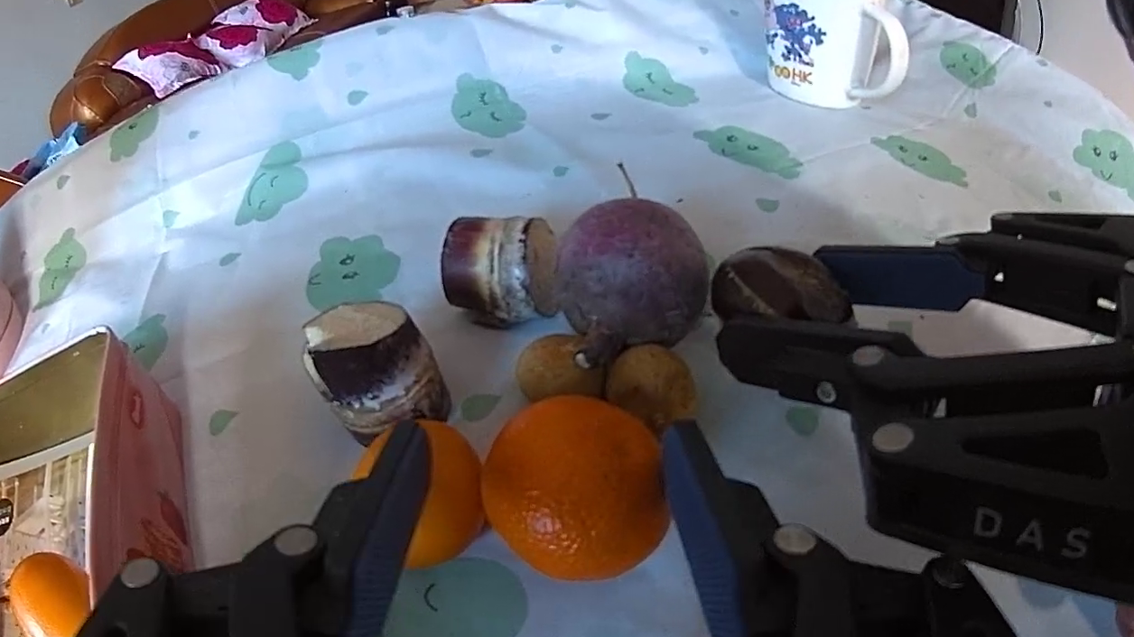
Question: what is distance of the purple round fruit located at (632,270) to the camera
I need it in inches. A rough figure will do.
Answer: 6

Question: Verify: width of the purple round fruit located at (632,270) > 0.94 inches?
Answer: Yes.

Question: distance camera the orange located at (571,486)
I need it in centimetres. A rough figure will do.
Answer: 11

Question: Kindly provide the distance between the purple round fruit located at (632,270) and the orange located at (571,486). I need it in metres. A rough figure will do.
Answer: 0.07

